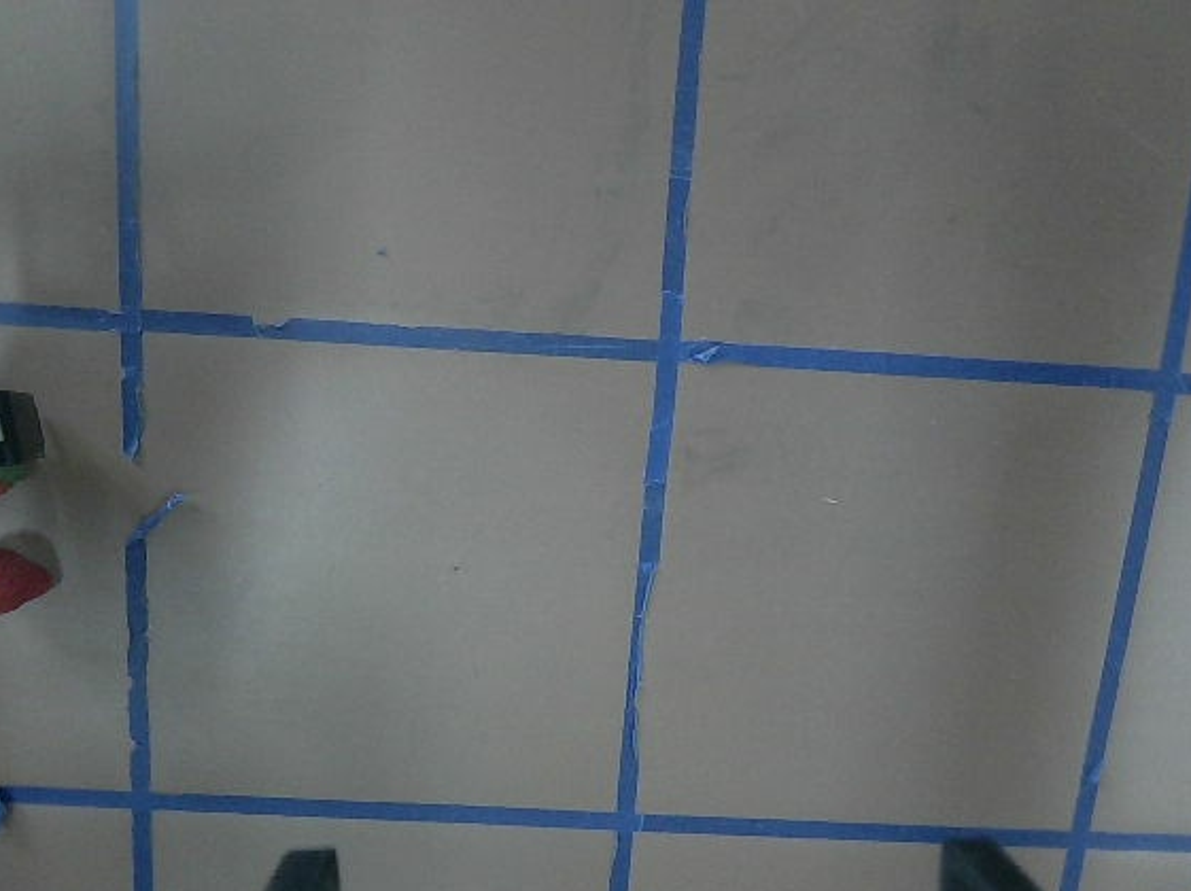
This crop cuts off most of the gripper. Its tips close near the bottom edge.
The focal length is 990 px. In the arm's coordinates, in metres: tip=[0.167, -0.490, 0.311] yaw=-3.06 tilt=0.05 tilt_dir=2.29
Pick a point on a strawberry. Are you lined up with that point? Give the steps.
Strawberry: pixel (7, 582)
Going straight down, the gripper lands at: (571, 539)
Error right in the picture ≈ -0.253 m
Error up in the picture ≈ -0.009 m
Picture right, in the arm's axes = (cos(yaw), sin(yaw)) = (cos(-3.06), sin(-3.06)) = (-0.997, -0.082)
Picture up, in the arm's axes = (-sin(yaw), cos(yaw)) = (0.082, -0.997)
Move = error right × picture right + error up × picture up = -0.253 × (-0.997, -0.082) + (-0.009) × (0.082, -0.997) = (0.252, 0.030) m
New position = tip + move = (0.167, -0.490) + (0.252, 0.030) = (0.419, -0.460) m
Distance to move = √(0.252² + 0.030²) = 0.254 m
Lined up (within 0.02 m)? 0.254 ≥ 0.02, so no
